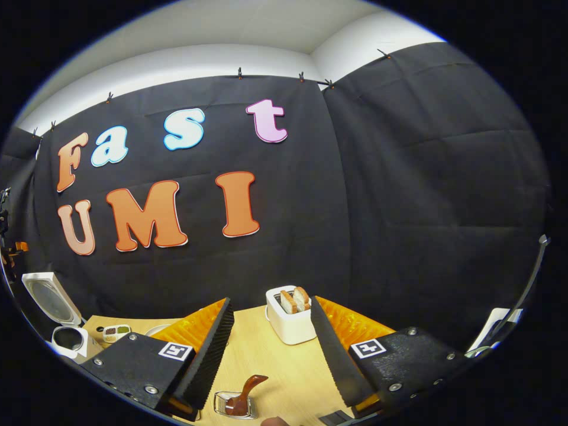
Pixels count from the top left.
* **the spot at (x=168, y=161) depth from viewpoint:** 66.6 centimetres
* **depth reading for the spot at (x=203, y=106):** 70.1 centimetres
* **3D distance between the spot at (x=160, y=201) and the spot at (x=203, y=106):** 53.7 centimetres
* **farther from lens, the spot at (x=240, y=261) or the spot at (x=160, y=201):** the spot at (x=240, y=261)
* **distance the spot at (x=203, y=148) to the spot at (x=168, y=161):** 16.9 centimetres
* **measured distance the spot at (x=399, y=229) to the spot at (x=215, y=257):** 81.6 centimetres
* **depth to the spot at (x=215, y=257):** 76.8 centimetres
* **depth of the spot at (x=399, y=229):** 71.2 centimetres
